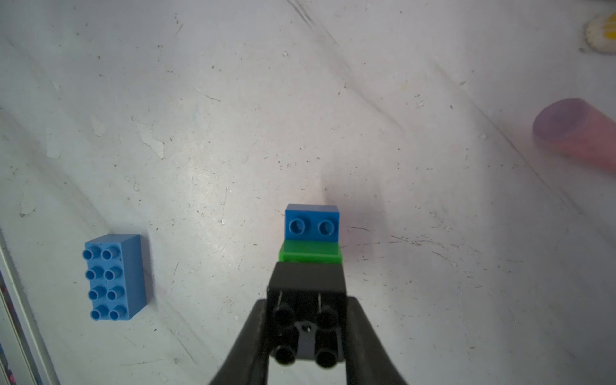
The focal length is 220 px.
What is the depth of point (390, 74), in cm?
16.6
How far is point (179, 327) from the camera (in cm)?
20.1
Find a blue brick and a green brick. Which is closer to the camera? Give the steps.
Blue brick: pixel (112, 253), depth ≈ 17.2 cm
Green brick: pixel (313, 252), depth ≈ 11.1 cm
Comparison: 11.1 < 17.2
Closer: green brick
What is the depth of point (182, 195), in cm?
18.6
